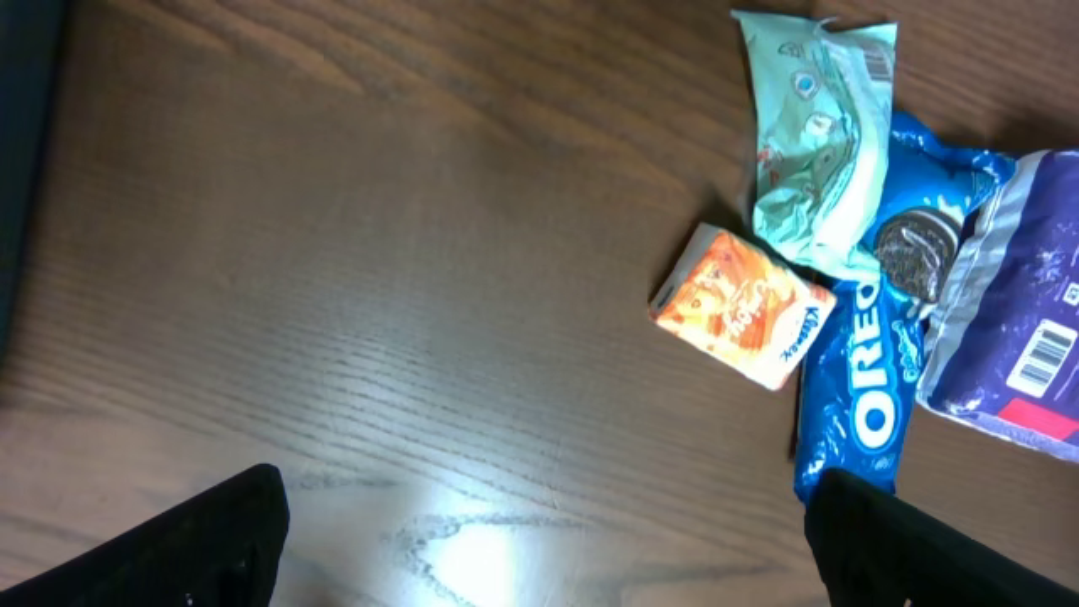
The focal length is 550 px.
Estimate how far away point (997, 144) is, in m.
0.28
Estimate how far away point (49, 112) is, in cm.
24.1
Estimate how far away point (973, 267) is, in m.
0.25
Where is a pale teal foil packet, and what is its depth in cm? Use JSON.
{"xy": [821, 69], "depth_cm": 22.4}
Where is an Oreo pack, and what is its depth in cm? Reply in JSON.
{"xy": [864, 356], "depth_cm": 26.4}
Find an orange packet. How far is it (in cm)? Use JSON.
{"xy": [735, 304], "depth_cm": 25.1}
